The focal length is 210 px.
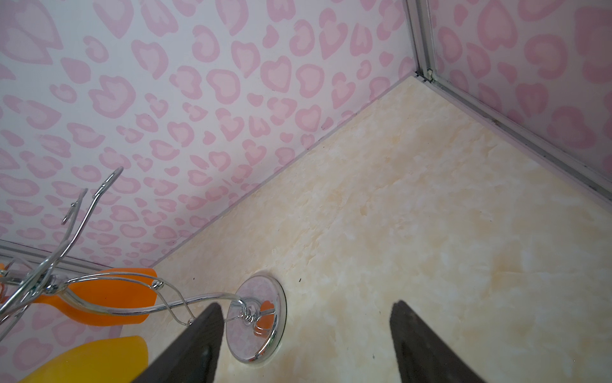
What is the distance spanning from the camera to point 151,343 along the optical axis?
1.915 feet

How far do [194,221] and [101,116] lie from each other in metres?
0.369

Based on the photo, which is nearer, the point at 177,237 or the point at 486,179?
the point at 486,179

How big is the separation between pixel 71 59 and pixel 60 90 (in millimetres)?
71

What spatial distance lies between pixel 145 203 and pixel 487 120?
88.3 cm

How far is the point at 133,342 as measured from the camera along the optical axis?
307mm

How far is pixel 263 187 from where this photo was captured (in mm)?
636

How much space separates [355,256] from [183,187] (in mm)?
531

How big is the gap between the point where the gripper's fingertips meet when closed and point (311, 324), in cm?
31.9

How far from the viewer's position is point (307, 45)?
459 mm

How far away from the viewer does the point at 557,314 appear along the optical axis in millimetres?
229

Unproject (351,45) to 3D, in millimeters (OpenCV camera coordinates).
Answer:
(106, -307, 476)

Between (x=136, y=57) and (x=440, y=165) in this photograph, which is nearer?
(x=440, y=165)

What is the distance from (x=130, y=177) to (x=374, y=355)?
0.682 metres

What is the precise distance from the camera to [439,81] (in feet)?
1.693

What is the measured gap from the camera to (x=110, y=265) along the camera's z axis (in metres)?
0.794

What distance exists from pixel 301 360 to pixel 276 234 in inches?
9.42

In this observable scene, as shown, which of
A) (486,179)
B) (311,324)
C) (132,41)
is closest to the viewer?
(486,179)

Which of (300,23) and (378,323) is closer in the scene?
(378,323)

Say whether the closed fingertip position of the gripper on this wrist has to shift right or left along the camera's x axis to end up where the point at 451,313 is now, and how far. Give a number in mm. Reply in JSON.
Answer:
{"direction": "right", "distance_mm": 192}

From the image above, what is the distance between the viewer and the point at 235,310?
0.449 m

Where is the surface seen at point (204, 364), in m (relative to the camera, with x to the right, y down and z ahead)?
(-0.038, 0.061, 0.081)

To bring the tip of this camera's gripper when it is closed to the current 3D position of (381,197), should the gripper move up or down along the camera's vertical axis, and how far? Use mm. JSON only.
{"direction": "up", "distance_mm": 42}

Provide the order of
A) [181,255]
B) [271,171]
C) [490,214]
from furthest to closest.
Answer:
[181,255]
[271,171]
[490,214]

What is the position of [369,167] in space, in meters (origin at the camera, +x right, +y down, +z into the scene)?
(0.139, -0.050, 0.455)

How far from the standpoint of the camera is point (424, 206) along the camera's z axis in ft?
1.169

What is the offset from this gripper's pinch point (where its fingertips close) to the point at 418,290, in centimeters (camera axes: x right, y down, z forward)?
(16.5, 8.1, 21.2)
